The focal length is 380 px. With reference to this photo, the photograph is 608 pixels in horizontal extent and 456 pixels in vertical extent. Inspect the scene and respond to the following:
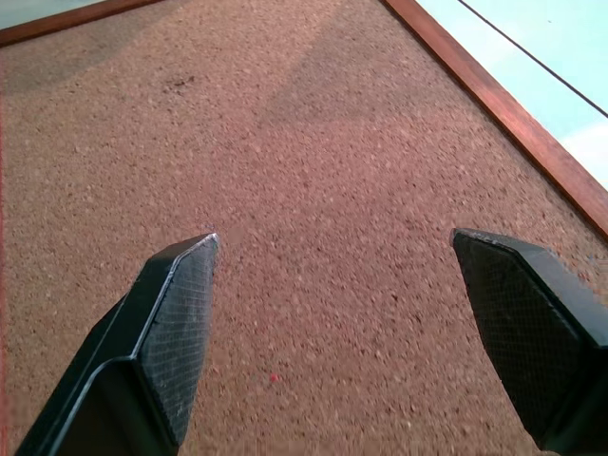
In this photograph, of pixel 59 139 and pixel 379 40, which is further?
pixel 379 40

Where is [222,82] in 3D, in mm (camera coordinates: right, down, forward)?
(-48, -92, 235)

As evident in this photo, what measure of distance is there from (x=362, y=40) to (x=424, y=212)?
0.14m

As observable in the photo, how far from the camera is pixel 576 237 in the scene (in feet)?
0.56

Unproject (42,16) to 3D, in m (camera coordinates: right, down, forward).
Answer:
(-0.198, -0.163, 0.284)

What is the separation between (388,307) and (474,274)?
7.1 centimetres

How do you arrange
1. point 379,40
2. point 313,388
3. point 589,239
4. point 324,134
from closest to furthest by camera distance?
point 313,388 < point 589,239 < point 324,134 < point 379,40

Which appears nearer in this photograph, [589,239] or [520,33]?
[589,239]

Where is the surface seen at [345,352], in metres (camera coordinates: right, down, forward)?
(0.019, 0.051, 0.152)

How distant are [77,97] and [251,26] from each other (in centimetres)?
12.6

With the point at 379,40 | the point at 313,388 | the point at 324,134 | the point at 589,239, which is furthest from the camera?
the point at 379,40

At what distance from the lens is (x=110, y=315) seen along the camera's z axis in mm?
66

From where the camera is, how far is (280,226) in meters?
0.18

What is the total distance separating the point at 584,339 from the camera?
0.06 metres

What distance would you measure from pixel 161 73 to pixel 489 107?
0.666 ft

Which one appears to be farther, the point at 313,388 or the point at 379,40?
the point at 379,40

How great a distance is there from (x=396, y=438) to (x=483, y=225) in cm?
10.2

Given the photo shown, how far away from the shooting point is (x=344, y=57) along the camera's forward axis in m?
0.24

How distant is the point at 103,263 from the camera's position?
0.581ft

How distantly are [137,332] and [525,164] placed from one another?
199 millimetres

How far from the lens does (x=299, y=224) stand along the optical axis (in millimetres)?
182

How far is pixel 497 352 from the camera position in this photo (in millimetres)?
81

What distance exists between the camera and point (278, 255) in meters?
0.17
